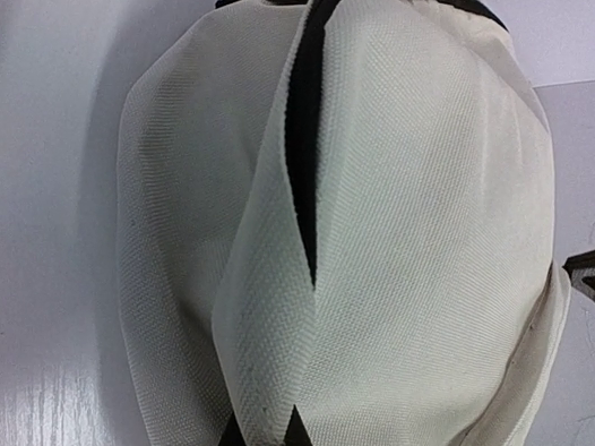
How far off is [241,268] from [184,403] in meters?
0.053

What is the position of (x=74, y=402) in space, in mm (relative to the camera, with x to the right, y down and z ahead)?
(-81, 67, 114)

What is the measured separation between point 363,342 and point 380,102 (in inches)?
2.54

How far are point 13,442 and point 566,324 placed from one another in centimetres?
76.8

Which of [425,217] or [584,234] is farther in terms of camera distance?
[584,234]

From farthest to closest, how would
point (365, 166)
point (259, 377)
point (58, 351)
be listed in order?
point (58, 351), point (365, 166), point (259, 377)

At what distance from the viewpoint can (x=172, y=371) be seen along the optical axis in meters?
0.101

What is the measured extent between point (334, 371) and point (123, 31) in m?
0.141

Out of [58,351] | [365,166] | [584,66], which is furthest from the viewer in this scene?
[584,66]

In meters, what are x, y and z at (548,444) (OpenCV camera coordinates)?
(0.483, 0.416, 0.544)

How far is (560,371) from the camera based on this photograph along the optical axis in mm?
560

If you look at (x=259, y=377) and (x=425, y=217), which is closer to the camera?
(x=259, y=377)

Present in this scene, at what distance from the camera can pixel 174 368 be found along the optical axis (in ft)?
0.332

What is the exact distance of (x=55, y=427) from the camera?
4.25 inches

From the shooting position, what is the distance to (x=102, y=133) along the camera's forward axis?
0.123 m

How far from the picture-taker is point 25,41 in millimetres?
100

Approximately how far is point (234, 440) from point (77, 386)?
0.081 meters

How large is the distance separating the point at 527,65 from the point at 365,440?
2.445ft

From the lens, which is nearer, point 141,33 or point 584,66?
point 141,33

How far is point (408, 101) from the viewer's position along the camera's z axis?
9.6 centimetres

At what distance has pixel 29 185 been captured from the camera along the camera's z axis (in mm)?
106

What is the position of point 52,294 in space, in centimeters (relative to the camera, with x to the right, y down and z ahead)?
(-8.3, 2.5, 11.1)

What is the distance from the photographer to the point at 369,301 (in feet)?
0.334
